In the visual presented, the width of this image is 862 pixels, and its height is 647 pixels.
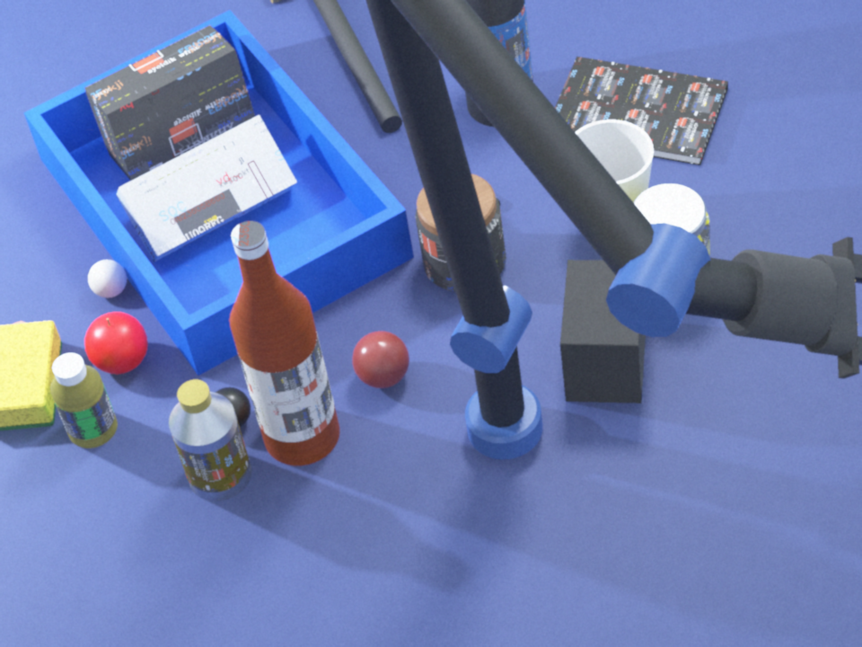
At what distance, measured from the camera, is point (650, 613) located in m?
1.905

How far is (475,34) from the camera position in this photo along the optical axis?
1545mm

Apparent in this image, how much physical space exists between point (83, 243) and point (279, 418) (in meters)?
0.402

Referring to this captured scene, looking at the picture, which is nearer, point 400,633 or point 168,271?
point 400,633

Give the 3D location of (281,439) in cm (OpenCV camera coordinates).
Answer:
(-14.4, 11.2, 202.0)

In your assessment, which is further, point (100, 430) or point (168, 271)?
point (168, 271)

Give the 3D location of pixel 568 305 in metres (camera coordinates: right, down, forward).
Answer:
(0.133, -0.017, 2.020)

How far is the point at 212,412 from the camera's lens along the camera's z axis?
1.960 m

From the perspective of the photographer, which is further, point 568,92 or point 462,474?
point 568,92

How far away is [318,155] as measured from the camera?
7.495 feet

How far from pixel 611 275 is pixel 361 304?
282 mm

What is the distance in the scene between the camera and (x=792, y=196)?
219.9 cm

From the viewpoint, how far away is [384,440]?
2.059 metres

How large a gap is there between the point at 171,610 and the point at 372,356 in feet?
1.034

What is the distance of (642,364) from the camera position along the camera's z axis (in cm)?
205.5

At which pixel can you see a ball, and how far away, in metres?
(381, 359), 2.058 metres

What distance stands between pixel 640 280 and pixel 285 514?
2.138 feet

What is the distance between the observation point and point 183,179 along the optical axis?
2217 mm
